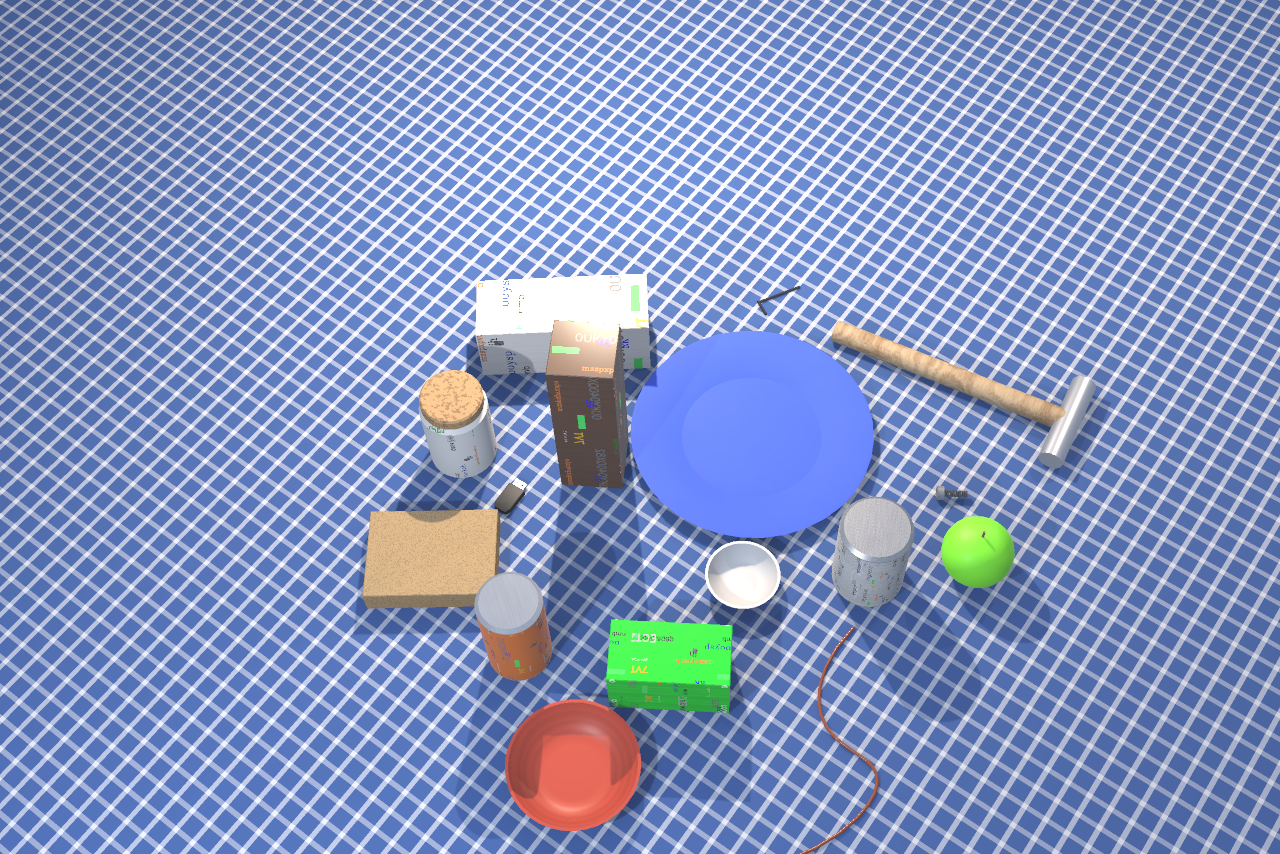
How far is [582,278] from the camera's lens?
1.749m

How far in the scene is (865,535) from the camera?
5.039ft

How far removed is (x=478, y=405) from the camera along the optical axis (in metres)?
1.624

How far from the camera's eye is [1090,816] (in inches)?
58.82

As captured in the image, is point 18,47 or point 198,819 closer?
point 198,819

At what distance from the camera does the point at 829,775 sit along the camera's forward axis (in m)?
1.523

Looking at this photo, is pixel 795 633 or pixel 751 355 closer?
pixel 795 633

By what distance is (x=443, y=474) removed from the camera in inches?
67.50

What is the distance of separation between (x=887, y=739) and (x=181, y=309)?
95.4 cm

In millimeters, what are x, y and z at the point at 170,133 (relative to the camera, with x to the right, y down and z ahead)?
(-599, -374, 1990)

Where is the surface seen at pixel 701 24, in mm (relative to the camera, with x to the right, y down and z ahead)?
(81, -532, 2063)

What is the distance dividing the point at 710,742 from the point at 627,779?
0.093m

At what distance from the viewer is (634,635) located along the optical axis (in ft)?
5.019

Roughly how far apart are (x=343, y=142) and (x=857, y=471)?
78.9cm

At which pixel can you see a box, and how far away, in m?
(430, 557), 1.627 m

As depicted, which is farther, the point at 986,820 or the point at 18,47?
the point at 18,47

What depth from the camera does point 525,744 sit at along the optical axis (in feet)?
5.032

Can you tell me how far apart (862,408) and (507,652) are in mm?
490
